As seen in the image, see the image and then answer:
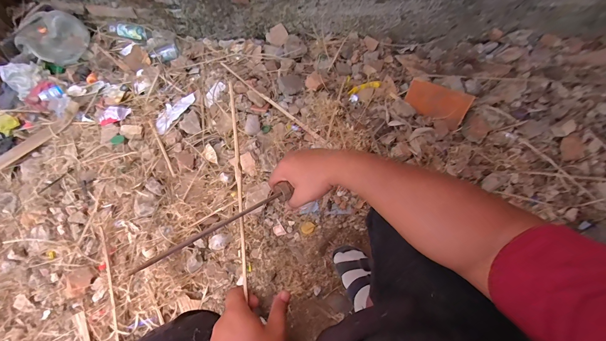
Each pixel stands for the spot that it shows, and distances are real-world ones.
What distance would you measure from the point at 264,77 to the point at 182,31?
45.8 centimetres

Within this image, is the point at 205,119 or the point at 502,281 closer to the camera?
the point at 502,281

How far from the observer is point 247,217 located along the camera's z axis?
2.675 feet

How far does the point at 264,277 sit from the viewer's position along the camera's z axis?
0.754 metres

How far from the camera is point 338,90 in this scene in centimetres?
101.7

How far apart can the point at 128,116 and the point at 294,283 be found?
831 millimetres

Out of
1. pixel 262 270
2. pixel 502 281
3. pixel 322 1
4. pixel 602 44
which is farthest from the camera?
pixel 602 44

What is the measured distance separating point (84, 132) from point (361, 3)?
114.7 cm

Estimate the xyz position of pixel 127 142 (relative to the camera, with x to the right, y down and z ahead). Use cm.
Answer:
(-61.4, -9.7, 93.5)

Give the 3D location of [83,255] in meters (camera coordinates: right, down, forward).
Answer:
(-0.647, 0.250, 0.788)

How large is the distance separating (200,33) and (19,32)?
2.322 feet

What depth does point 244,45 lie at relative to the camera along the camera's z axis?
1.105 meters

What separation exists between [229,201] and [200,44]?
0.745 m

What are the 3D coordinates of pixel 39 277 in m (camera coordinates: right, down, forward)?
(-0.761, 0.309, 0.770)

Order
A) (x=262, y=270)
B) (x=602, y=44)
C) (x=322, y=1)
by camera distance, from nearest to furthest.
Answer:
1. (x=262, y=270)
2. (x=322, y=1)
3. (x=602, y=44)

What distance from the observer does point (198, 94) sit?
1016mm

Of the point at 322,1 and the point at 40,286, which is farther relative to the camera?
the point at 322,1

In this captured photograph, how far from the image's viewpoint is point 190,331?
354mm

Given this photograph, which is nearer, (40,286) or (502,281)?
(502,281)

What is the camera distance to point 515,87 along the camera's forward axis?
995mm

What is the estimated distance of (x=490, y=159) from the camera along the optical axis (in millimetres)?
872

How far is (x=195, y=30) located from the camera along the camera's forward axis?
116.4 centimetres

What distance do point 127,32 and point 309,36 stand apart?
0.765 metres
